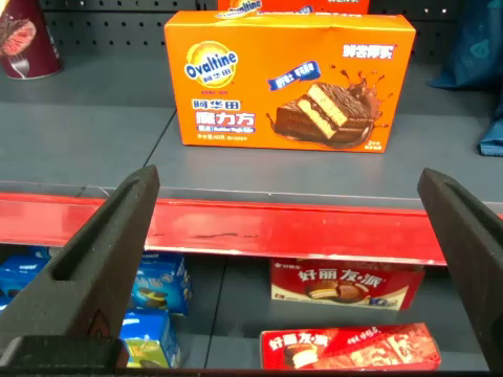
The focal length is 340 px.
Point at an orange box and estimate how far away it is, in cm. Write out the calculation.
Location: (289, 81)
Endpoints: (172, 78), (401, 84)
Size in pixels = sqrt((401 - 172)**2 + (84 - 78)**2) = 229 px
Real size ~ 17.0 cm
Distance from the camera = focal length * real size / size in pixels = 340 * 17.0 / 229 = 25.2 cm
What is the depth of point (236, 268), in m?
0.680
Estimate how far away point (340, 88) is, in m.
0.255
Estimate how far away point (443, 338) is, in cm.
57.8
